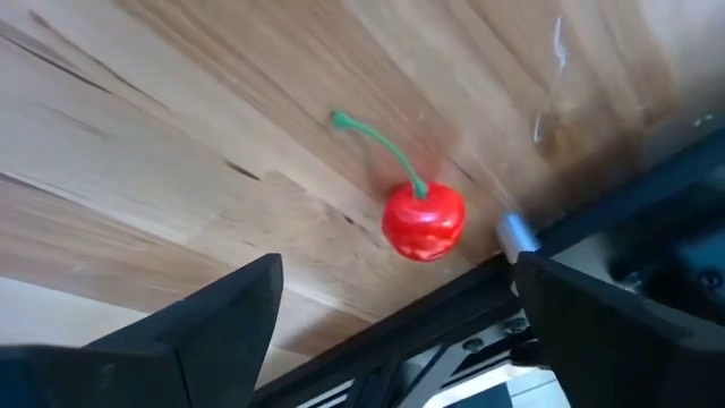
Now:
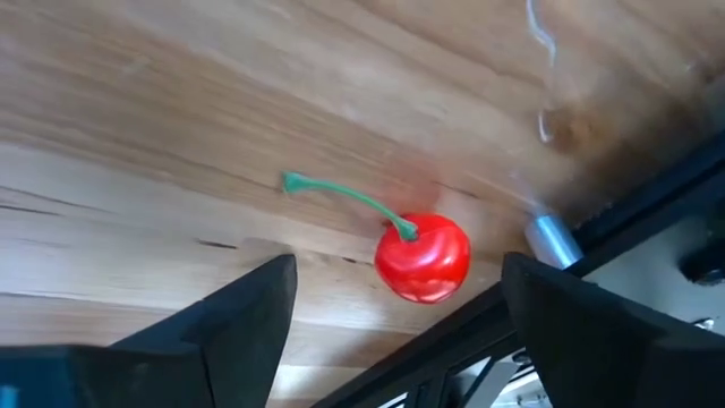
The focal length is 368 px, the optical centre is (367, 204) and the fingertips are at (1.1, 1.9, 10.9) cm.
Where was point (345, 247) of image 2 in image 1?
[351, 204]
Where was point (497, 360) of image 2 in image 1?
[448, 348]
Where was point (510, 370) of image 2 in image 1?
[458, 358]
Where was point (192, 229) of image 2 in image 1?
[228, 147]
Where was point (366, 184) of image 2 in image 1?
[395, 139]
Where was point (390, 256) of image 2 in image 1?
[400, 210]
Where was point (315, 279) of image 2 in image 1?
[311, 234]
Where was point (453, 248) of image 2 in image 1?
[454, 212]
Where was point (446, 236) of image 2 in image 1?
[450, 200]
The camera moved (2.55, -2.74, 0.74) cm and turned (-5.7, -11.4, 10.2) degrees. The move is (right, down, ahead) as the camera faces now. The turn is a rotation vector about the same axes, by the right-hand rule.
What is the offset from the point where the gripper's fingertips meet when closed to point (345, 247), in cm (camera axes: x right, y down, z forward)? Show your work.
Match in image 1: (351, 204)
Lens distortion: small
With the camera's turn undone = (351, 204) rotated by (5.7, 11.4, -10.2) degrees = (421, 163)
Disparity in y = 163 − 247 = -84 px
Pixels from centre = 163 − 204 = -41 px
Depth = (focal length × move down − pixels from centre × move ahead) ÷ disparity = (368 × (-2.74) − (-41) × 0.74) ÷ (-84) = (-1008.32 − (-30.34)) ÷ (-84) = -977.98 ÷ (-84) = 11.6 cm
Right of the camera = (x − centre x) × depth ÷ focal length = (345 − 367) × 11.6 ÷ 368 = -0.7 cm
Down from the camera = (y − centre y) × depth ÷ focal length = (247 − 204) × 11.6 ÷ 368 = 1.4 cm
From the fingertips = (right, down, depth) − fingertips = (-0.7, 1.4, 11.6) − (1.1, 1.9, 10.9) = (-1.8, -0.5, 0.7) cm
Would the fingertips close on that exact spot? maybe
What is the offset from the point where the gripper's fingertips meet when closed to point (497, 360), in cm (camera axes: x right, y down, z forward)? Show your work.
Match in image 1: (448, 348)
Lens distortion: small
With the camera's turn undone = (448, 348) rotated by (5.7, 11.4, -10.2) degrees = (548, 292)
Disparity in y = 292 − 360 = -68 px
Pixels from centre = 292 − 204 = 88 px
Depth = (focal length × move down − pixels from centre × move ahead) ÷ disparity = (368 × (-2.74) − 88 × 0.74) ÷ (-68) = (-1008.32 − 65.12) ÷ (-68) = -1073.44 ÷ (-68) = 15.8 cm
Right of the camera = (x − centre x) × depth ÷ focal length = (497 − 367) × 15.8 ÷ 368 = 5.6 cm
Down from the camera = (y − centre y) × depth ÷ focal length = (360 − 204) × 15.8 ÷ 368 = 6.7 cm
From the fingertips = (right, down, depth) − fingertips = (5.6, 6.7, 15.8) − (1.1, 1.9, 10.9) = (4.5, 4.8, 4.9) cm
Would the fingertips close on that exact spot? no
